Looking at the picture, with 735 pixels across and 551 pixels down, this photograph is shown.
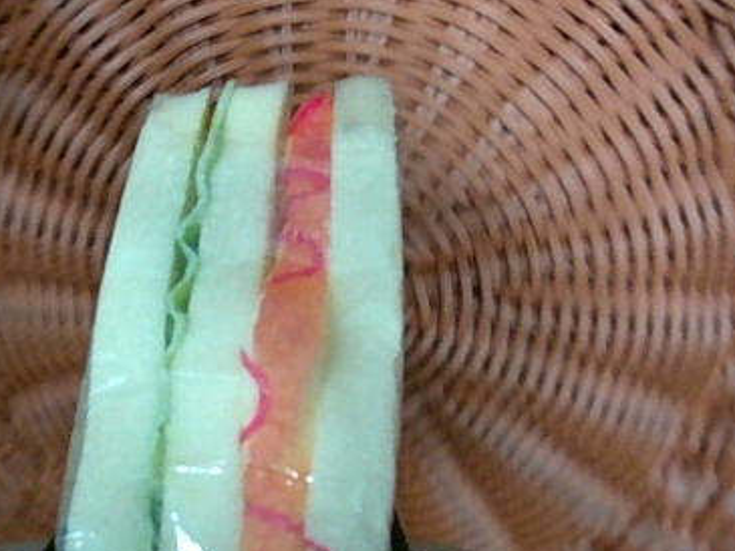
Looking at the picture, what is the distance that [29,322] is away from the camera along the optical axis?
0.217m

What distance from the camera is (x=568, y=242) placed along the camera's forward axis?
0.204m

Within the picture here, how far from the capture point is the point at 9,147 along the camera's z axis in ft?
0.664

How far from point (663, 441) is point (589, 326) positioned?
4.0cm

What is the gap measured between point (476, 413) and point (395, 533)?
0.094 m

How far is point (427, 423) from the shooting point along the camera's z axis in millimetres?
221

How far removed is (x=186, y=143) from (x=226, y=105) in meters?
0.011

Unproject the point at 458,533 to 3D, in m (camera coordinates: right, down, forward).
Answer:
(0.026, 0.075, 0.231)

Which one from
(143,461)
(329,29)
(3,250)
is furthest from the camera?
(3,250)

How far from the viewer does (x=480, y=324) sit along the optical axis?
0.694ft

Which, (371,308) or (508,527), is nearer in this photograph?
(371,308)

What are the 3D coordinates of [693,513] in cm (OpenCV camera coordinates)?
(8.6, 6.3, 21.6)

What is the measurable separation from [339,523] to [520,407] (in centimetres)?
11.2

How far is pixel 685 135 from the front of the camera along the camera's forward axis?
0.640ft

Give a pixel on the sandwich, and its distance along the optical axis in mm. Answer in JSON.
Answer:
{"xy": [258, 362], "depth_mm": 123}

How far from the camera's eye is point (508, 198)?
0.201 m

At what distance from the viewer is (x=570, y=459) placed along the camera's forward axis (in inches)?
8.76

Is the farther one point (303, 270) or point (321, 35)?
point (321, 35)
